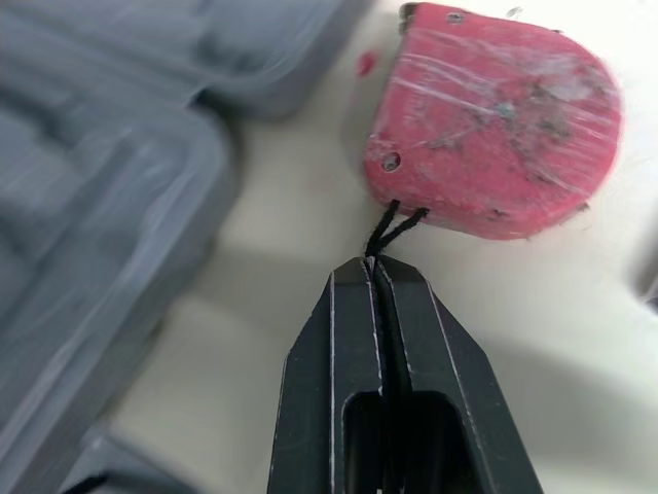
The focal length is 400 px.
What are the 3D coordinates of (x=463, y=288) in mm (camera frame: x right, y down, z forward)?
(33, 10, 100)

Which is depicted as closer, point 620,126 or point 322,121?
point 620,126

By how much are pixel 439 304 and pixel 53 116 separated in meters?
0.12

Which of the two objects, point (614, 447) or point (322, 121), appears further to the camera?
point (322, 121)

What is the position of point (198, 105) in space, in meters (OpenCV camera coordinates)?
(-0.039, -0.042, 0.117)

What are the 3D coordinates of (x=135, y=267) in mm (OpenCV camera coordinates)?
(-47, 4, 95)

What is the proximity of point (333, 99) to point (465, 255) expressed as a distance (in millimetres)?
59

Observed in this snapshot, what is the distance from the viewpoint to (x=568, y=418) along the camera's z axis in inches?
3.48

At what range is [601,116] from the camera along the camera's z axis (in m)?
0.09

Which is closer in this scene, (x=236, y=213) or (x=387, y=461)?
(x=387, y=461)

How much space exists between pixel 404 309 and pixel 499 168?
46 millimetres

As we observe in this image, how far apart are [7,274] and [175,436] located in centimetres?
6.5

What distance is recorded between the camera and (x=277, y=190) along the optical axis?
0.11 m

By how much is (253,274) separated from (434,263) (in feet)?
0.15

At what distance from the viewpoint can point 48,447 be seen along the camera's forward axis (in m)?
0.09

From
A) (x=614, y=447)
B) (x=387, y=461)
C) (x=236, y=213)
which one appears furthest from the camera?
(x=236, y=213)

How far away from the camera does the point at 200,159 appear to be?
104 millimetres

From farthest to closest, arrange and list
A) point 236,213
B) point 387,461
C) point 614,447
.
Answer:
point 236,213 → point 614,447 → point 387,461

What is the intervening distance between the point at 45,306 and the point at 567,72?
14.7cm

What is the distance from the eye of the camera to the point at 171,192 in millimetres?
101

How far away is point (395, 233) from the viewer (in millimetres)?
102

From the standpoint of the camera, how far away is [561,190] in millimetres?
89

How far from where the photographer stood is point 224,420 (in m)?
0.10
